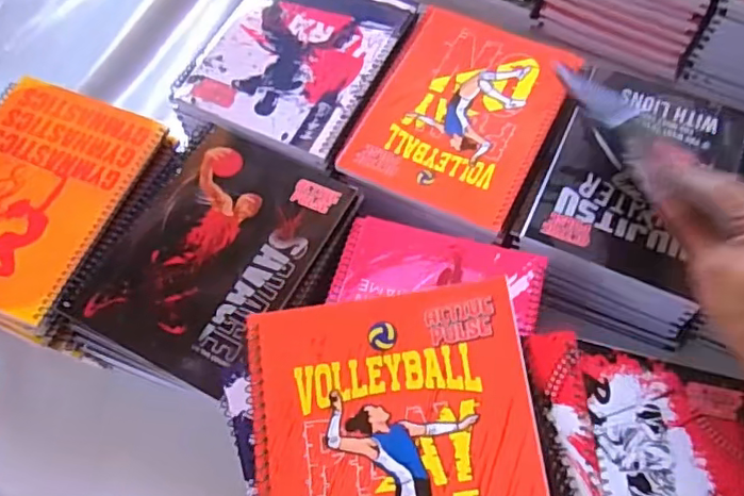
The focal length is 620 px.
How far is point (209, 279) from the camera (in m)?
0.490
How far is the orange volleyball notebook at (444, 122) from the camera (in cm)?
55.1
